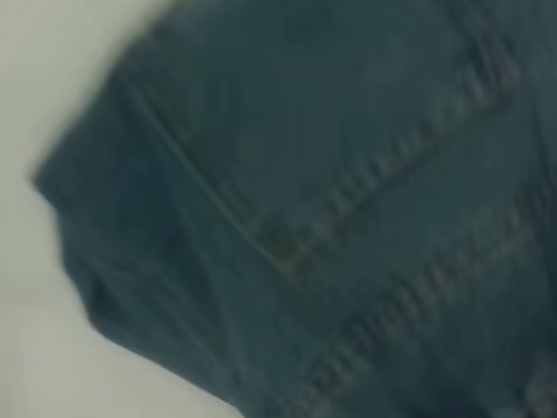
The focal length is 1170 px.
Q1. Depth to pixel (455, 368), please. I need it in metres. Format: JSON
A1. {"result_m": 0.435}

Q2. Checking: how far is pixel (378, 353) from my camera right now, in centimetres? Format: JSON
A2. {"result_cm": 43.9}

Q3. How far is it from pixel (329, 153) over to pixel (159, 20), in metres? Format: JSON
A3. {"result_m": 0.092}

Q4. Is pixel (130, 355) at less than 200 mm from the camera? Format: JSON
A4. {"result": false}

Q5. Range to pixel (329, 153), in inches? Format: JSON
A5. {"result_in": 17.4}

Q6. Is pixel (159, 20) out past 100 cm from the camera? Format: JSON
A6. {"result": false}

